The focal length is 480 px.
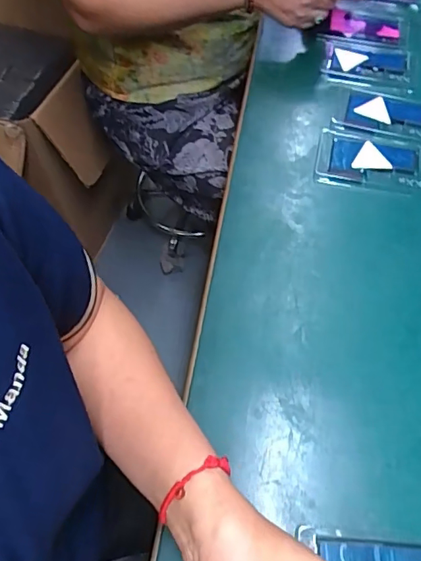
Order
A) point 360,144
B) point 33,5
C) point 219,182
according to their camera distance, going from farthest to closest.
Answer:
1. point 33,5
2. point 219,182
3. point 360,144

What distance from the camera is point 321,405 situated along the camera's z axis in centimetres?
41.0

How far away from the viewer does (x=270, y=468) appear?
0.38m

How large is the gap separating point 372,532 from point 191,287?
94.9 centimetres

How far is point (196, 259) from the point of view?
1.26 metres

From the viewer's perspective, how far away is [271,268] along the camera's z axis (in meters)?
0.47

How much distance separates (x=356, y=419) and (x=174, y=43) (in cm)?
60.1

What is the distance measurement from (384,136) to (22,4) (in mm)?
946

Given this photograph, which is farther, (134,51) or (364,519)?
(134,51)

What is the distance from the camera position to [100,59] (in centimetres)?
77.6

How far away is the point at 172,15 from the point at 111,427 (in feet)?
1.68

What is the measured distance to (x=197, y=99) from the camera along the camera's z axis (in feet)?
2.58

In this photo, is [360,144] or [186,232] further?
[186,232]

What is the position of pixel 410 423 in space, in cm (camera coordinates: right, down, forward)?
(16.7, 11.8, 39.6)

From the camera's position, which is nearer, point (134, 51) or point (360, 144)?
point (360, 144)

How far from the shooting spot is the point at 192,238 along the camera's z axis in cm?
124.1

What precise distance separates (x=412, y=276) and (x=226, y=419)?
22.5cm

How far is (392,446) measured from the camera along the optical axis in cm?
38.7

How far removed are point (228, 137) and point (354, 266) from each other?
432mm

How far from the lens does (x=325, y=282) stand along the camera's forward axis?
46.1 cm

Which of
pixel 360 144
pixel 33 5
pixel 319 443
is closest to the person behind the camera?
pixel 319 443

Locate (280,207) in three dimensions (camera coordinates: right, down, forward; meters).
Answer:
(0.077, -0.079, 0.510)

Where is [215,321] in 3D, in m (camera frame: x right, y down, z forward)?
(0.006, 0.038, 0.454)
